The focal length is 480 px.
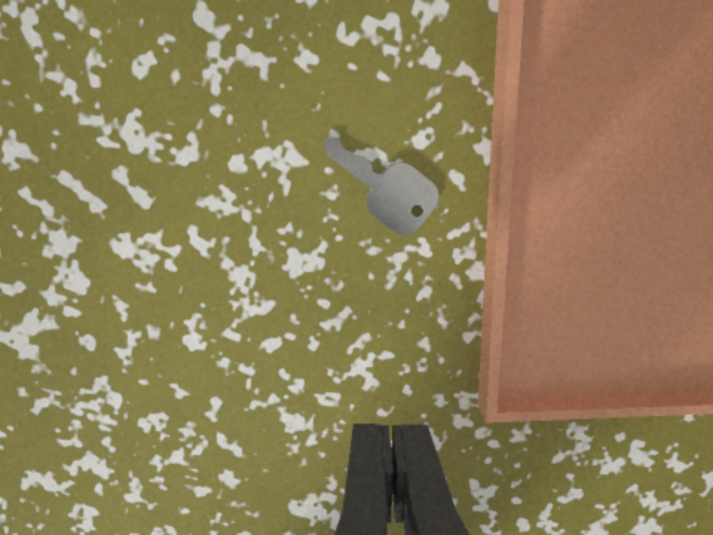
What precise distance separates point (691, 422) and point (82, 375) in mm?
234

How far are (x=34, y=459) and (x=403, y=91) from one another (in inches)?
7.63

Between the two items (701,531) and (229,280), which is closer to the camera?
(229,280)

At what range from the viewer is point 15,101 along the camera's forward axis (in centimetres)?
14.9

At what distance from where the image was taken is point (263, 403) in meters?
0.181

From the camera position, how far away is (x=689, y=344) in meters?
0.175

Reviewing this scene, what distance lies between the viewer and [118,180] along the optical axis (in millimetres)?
156

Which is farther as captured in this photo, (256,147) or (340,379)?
(340,379)

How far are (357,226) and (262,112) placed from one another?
0.047 meters

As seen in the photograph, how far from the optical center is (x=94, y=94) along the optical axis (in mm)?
149

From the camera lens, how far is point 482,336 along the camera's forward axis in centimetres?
17.4

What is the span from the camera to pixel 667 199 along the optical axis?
15.9cm

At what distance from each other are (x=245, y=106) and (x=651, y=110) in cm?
12.7

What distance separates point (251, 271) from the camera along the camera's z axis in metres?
0.166

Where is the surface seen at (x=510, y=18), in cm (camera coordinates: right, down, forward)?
(4.3, -7.0, 13.4)

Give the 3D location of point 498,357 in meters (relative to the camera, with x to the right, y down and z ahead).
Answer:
(0.049, 0.031, 0.165)

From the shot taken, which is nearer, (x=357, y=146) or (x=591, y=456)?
(x=357, y=146)
